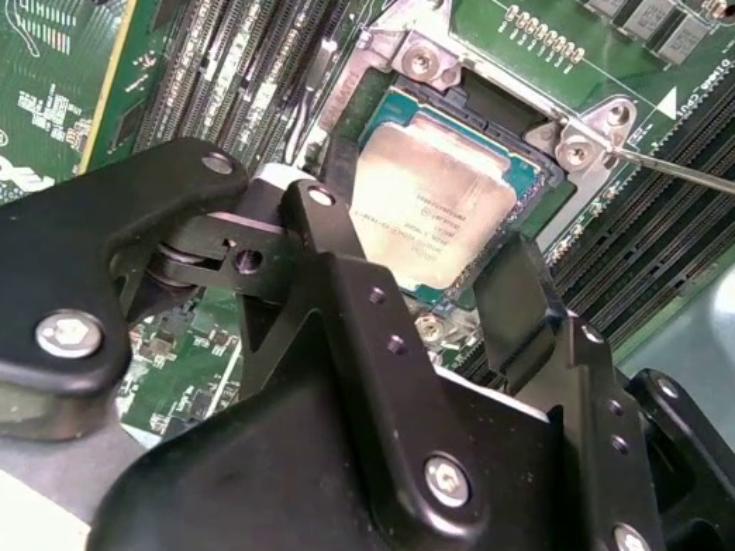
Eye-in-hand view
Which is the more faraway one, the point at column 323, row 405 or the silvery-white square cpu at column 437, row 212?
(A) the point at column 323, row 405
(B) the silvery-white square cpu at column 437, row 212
B
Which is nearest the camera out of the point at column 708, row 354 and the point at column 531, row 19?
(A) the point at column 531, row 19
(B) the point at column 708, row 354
A
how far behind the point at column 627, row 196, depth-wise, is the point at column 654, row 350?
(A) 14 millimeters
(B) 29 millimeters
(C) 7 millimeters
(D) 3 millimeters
B
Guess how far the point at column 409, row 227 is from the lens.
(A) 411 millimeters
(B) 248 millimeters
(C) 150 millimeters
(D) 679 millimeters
C
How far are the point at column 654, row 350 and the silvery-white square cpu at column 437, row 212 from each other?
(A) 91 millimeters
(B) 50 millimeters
A
